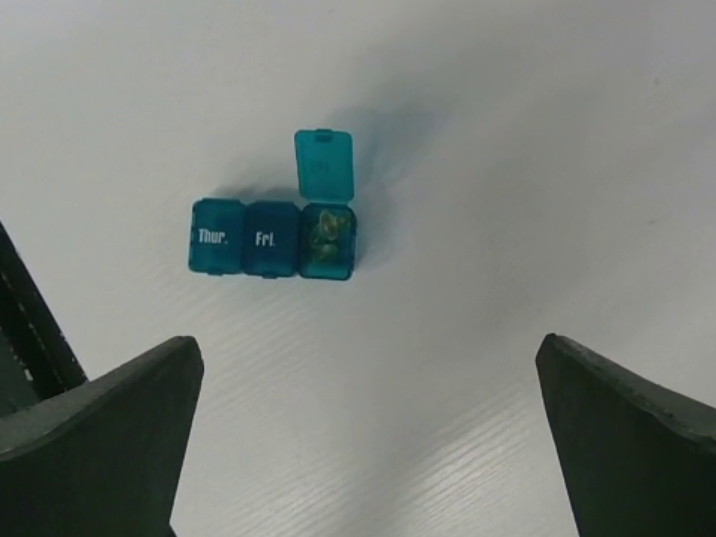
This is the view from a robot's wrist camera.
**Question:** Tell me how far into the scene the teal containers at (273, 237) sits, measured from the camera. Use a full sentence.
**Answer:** The distance from the camera to the teal containers at (273, 237) is 308 mm.

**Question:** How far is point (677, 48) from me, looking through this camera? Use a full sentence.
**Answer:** Measured from the camera, point (677, 48) is 308 mm away.

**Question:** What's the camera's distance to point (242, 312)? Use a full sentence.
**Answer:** The estimated depth of point (242, 312) from the camera is 331 mm.

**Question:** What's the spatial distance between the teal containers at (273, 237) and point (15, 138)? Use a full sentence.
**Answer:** As the crow flies, the teal containers at (273, 237) to point (15, 138) is 177 mm.

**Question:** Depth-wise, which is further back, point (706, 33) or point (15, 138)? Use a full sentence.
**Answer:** Of point (706, 33) and point (15, 138), the more remote from the camera is point (15, 138).

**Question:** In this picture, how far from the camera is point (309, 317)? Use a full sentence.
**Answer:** Point (309, 317) lies at roughly 326 mm from the camera.

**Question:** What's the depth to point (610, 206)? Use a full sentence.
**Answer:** Point (610, 206) has a depth from the camera of 309 mm.

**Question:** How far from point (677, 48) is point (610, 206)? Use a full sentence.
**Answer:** The distance of point (610, 206) from point (677, 48) is about 91 mm.

